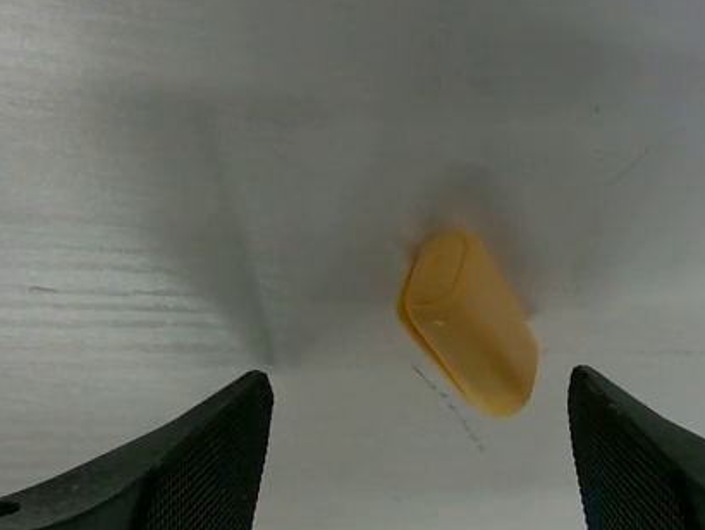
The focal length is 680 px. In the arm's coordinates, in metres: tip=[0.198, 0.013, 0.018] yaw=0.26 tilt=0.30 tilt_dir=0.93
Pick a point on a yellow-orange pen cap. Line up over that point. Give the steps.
Yellow-orange pen cap: at (458, 308)
Going straight down, the gripper lands at: (399, 342)
Offset right in the image ≈ 0.007 m
Offset up in the image ≈ 0.026 m
Image right, in the arm's axes = (cos(yaw), sin(yaw)) = (cos(0.26), sin(0.26)) = (0.966, 0.257)
Image up, in the arm's axes = (-sin(yaw), cos(yaw)) = (-0.257, 0.966)
Move = offset right * image right + offset up * image up = 0.007 * (0.966, 0.257) + 0.026 * (-0.257, 0.966) = (0.000, 0.027) m
New position = tip + move = (0.198, 0.013) + (0.000, 0.027) = (0.198, 0.040) m
Length of the move = sqrt(0.000^2 + 0.027^2) = 0.027 m
Lined up already (within 0.02 m)? 0.027 >= 0.02, so no
